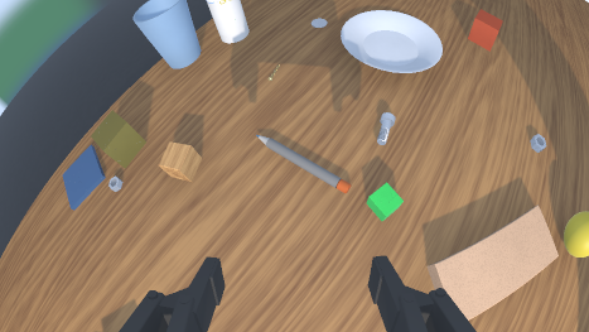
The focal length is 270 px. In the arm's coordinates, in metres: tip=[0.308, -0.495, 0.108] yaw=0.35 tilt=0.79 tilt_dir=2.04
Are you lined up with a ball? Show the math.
Ball: pixel (578, 234)
Spot straight below the gripper: (310, 281)
Offset right in the image ~ 0.273 m
Offset up in the image ~ -0.010 m (as if seen from straight overhead; perspective puts the point's pixel above the landing spot)
Image right, in the arm's axes = (cos(yaw), sin(yaw)) = (cos(0.35), sin(0.35)) = (0.939, 0.343)
Image up, in the arm's axes = (-sin(yaw), cos(yaw)) = (-0.343, 0.939)
Move = offset right * image right + offset up * image up = 0.273 * (0.939, 0.343) + (-0.010) * (-0.343, 0.939) = (0.260, 0.084) m
Target = tip + move = (0.308, -0.495) + (0.260, 0.084) = (0.568, -0.411) m
Distance to move = sqrt(0.260**2 + 0.084**2) = 0.273 m
Lined up (within 0.02 m)? 0.273 >= 0.02, so no
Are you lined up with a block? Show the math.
Block: pixel (384, 201)
Spot straight below the gripper: (310, 281)
Offset right in the image ~ 0.067 m
Offset up in the image ~ 0.063 m
Image right, in the arm's axes = (cos(yaw), sin(yaw)) = (cos(0.35), sin(0.35)) = (0.939, 0.343)
Image up, in the arm's axes = (-sin(yaw), cos(yaw)) = (-0.343, 0.939)
Move = offset right * image right + offset up * image up = 0.067 * (0.939, 0.343) + 0.063 * (-0.343, 0.939) = (0.041, 0.082) m
Target = tip + move = (0.308, -0.495) + (0.041, 0.082) = (0.349, -0.413) m
Distance to move = sqrt(0.041**2 + 0.082**2) = 0.092 m
Lined up (within 0.02 m)? 0.092 >= 0.02, so no
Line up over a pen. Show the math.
Pen: pixel (307, 164)
Spot straight below the gripper: (310, 281)
Offset right in the image ~ 0.000 m
Offset up in the image ~ 0.109 m
Image right, in the arm's axes = (cos(yaw), sin(yaw)) = (cos(0.35), sin(0.35)) = (0.939, 0.343)
Image up, in the arm's axes = (-sin(yaw), cos(yaw)) = (-0.343, 0.939)
Move = offset right * image right + offset up * image up = 0.000 * (0.939, 0.343) + 0.109 * (-0.343, 0.939) = (-0.037, 0.102) m
Target = tip + move = (0.308, -0.495) + (-0.037, 0.102) = (0.271, -0.393) m
Distance to move = sqrt((-0.037)**2 + 0.102**2) = 0.109 m
Lined up before the move (within 0.02 m)? 0.109 >= 0.02, so no
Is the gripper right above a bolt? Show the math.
Bolt: pixel (386, 123)
Spot straight below the gripper: (310, 281)
Offset right in the image ~ 0.085 m
Offset up in the image ~ 0.149 m
Image right, in the arm's axes = (cos(yaw), sin(yaw)) = (cos(0.35), sin(0.35)) = (0.939, 0.343)
Image up, in the arm's axes = (-sin(yaw), cos(yaw)) = (-0.343, 0.939)
Move = offset right * image right + offset up * image up = 0.085 * (0.939, 0.343) + 0.149 * (-0.343, 0.939) = (0.029, 0.169) m
Target = tip + move = (0.308, -0.495) + (0.029, 0.169) = (0.337, -0.326) m
Distance to move = sqrt(0.029**2 + 0.169**2) = 0.171 m
Lined up (within 0.02 m)? 0.171 >= 0.02, so no
